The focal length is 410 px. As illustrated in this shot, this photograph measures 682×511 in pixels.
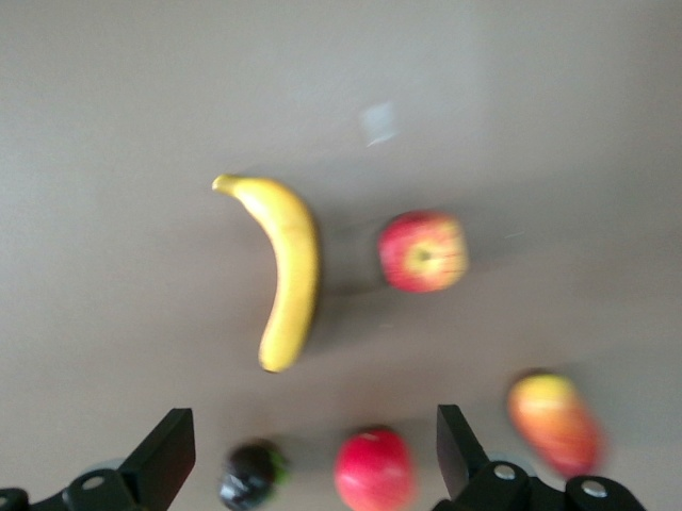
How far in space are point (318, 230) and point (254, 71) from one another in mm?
147

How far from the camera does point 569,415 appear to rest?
0.383m

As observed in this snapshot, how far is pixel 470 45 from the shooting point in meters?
0.340

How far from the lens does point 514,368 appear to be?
41.9 cm

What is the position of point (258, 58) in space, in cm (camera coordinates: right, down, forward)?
(-7.2, -17.1, 34.6)

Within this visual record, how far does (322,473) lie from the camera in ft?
1.500

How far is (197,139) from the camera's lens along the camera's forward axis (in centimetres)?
36.5

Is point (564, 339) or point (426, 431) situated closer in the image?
point (564, 339)

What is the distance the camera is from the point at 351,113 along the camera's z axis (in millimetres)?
357

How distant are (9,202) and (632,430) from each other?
0.666 meters

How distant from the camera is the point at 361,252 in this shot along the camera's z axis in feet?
1.283

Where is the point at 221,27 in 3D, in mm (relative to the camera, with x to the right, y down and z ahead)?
(-102, -194, 340)

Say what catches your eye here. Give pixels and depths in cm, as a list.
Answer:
- banana (286, 267): 36.4 cm
- apple (423, 251): 33.0 cm

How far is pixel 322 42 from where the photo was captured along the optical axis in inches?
13.46

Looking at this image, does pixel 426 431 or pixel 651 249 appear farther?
pixel 426 431

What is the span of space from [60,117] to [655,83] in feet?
1.688

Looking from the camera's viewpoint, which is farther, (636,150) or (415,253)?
(636,150)

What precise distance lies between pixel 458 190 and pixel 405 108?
87mm
